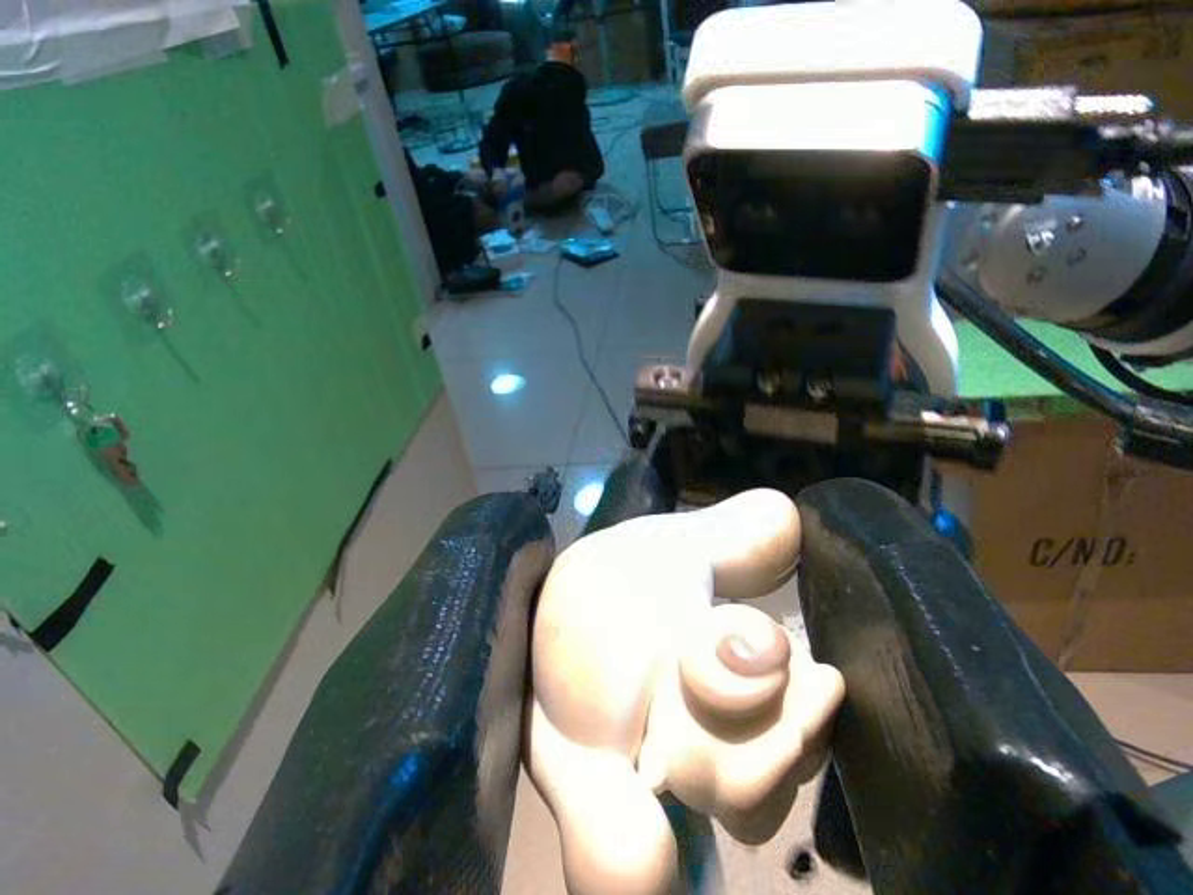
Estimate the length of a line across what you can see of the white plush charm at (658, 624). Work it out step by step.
True size: about 3.6 cm
Edge pixels: (630, 520), (710, 814)
Apparent size = sqrt((710 - 630)^2 + (814 - 520)^2) = 305 px
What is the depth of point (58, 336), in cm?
43.7
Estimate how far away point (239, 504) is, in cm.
58.7
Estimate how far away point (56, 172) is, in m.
0.440
